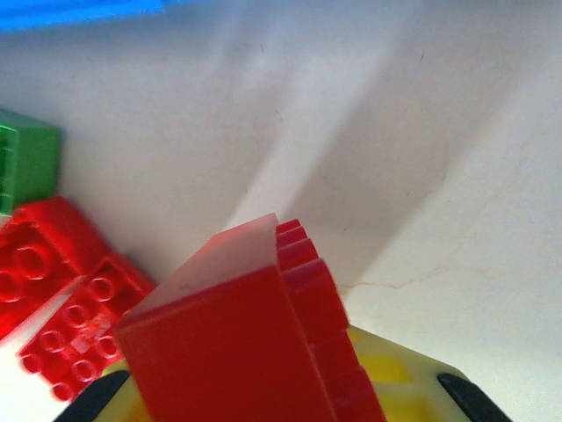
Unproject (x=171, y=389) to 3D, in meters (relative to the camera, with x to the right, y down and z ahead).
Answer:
(-0.015, 0.024, 0.047)

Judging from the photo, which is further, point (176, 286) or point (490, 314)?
point (490, 314)

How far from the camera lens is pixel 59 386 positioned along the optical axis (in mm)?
135

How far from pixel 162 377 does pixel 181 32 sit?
0.113 meters

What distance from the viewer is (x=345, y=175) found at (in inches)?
4.83

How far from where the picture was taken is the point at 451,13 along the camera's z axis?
0.351 ft

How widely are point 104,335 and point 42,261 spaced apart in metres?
0.035

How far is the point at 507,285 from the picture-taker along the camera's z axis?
12.4cm

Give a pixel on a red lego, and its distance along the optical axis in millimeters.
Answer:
(255, 343), 47 millimeters

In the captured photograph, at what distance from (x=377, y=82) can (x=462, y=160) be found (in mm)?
39

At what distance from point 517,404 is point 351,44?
149 millimetres

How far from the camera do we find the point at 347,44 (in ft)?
0.371

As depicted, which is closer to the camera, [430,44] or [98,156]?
[430,44]

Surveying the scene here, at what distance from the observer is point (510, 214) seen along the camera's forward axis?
118 mm

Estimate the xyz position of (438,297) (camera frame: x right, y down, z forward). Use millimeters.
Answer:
(59, 32, 128)

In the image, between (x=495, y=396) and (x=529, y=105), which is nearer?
(x=529, y=105)

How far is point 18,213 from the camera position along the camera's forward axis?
0.390ft

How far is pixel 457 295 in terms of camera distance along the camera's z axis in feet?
0.417
